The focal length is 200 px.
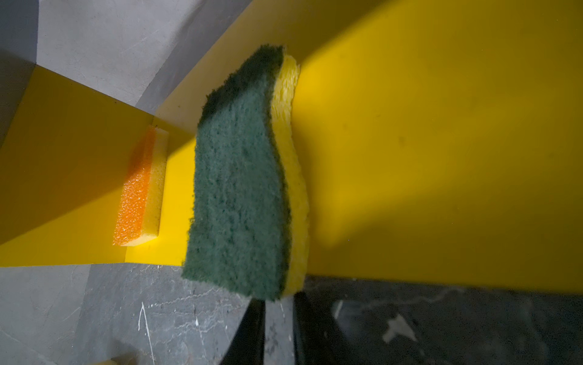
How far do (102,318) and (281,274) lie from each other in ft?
1.293

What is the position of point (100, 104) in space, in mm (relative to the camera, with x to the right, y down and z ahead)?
(-233, -96, 267)

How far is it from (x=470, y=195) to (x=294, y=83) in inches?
3.54

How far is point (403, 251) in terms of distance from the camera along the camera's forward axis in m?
0.068

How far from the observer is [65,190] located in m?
0.227

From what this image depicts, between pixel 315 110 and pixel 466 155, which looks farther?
pixel 315 110

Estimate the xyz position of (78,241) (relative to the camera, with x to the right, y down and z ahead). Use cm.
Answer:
(-22.3, 6.2, 22.8)

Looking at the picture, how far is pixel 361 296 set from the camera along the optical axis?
0.275ft

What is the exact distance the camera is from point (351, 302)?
0.086 m

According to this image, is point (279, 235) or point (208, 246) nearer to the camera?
point (279, 235)

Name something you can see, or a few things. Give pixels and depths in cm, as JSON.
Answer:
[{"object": "dark-green scourer", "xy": [236, 176], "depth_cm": 9.7}]

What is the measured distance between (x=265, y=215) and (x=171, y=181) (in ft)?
0.534

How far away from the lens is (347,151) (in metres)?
0.088

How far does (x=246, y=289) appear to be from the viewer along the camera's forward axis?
0.079 m

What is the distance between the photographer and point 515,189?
54 millimetres

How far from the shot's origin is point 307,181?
0.098 metres

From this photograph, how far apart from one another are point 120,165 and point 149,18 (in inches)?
9.73

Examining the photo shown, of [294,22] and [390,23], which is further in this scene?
[294,22]
